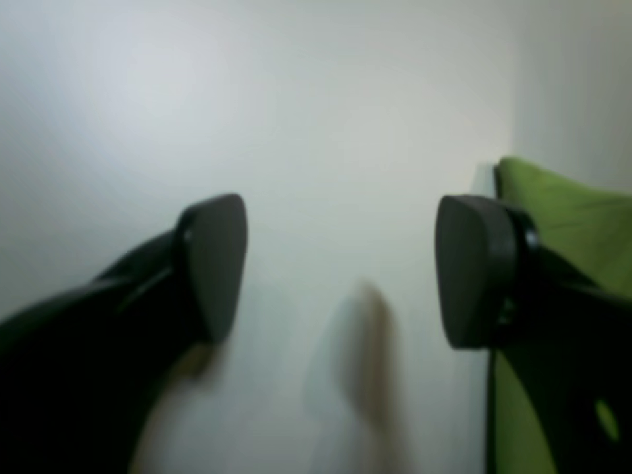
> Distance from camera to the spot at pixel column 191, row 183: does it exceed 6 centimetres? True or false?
True.
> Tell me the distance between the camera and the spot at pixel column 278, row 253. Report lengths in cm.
14.8 centimetres.
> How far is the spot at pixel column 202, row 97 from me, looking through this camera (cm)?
14.8 centimetres.
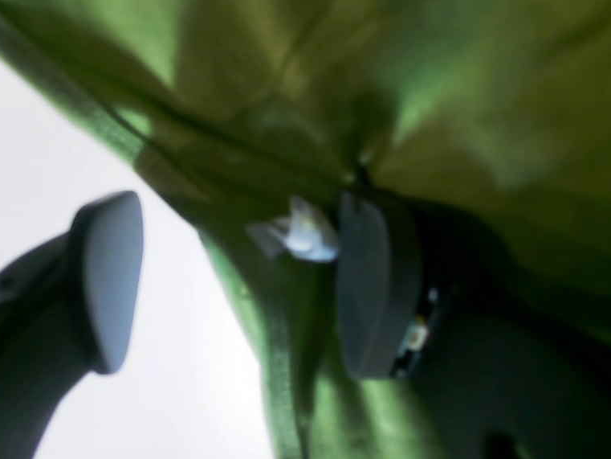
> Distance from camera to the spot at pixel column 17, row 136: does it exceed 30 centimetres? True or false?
False.
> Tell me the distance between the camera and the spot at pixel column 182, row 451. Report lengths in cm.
17.9 centimetres.
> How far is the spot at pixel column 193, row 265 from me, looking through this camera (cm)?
14.1 centimetres.
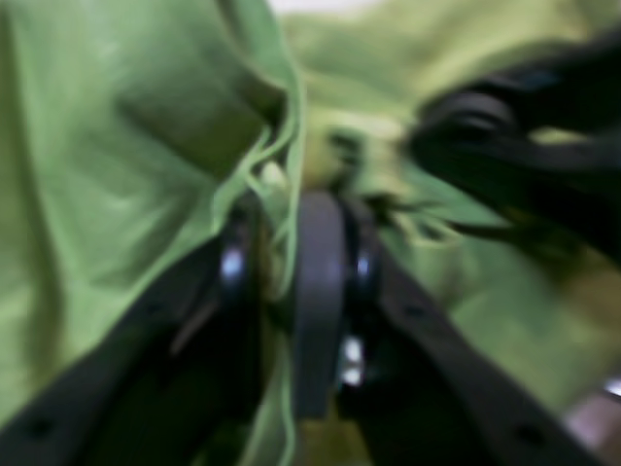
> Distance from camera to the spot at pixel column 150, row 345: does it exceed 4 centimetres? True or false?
True.
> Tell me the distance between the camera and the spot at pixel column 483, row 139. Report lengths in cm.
16.9 centimetres.
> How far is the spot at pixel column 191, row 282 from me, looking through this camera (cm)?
9.2 centimetres.
